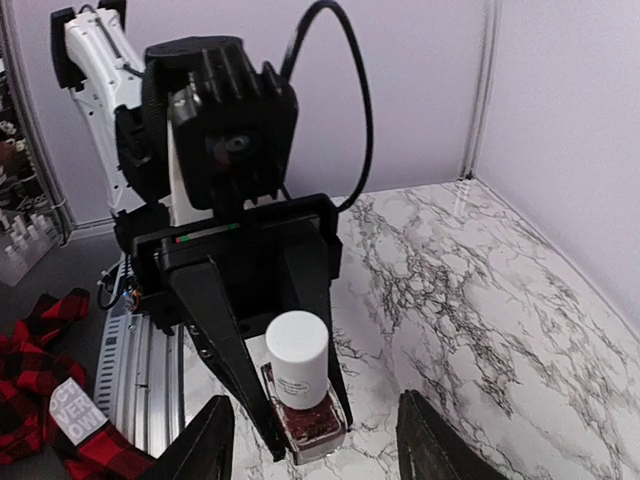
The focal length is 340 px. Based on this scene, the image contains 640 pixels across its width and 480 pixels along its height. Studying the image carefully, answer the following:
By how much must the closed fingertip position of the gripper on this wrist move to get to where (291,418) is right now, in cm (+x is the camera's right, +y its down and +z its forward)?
(-0.7, 0.3, 0.2)

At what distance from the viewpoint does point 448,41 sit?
661mm

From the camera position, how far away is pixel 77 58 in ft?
0.943

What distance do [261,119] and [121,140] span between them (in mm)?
214

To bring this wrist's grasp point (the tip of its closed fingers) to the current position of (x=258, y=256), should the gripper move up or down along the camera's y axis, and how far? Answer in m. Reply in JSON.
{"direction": "up", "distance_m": 0.044}

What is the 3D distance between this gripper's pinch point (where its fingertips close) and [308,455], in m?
0.024

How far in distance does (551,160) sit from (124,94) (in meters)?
0.750

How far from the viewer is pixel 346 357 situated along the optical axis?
1.413ft

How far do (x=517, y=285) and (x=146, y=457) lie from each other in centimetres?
59.9

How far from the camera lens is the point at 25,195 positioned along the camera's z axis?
2.825 ft

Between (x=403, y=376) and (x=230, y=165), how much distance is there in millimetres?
387

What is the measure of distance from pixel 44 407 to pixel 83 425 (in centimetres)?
7.4

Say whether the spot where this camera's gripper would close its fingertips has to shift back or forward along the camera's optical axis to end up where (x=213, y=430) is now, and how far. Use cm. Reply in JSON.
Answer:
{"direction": "back", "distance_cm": 1.8}

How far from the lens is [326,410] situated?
9.8 cm

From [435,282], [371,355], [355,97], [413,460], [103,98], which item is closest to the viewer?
[413,460]

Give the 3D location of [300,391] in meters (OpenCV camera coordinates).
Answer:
(-0.003, 0.042, 0.087)

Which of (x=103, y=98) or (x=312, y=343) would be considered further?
(x=103, y=98)

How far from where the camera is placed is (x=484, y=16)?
639 mm

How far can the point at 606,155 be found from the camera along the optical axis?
0.454 m

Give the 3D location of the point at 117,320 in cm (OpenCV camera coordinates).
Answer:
(-30.7, 13.2, 47.7)

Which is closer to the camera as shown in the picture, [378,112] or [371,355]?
[371,355]

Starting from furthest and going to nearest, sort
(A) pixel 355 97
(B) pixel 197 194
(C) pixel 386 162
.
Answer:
(C) pixel 386 162 → (A) pixel 355 97 → (B) pixel 197 194

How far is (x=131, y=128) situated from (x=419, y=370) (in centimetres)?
41.9

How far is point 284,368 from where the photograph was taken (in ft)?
0.265

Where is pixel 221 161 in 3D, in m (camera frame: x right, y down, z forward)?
(-0.027, -0.023, 0.099)

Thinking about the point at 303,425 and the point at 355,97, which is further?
the point at 355,97

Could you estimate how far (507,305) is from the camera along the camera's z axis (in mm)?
486
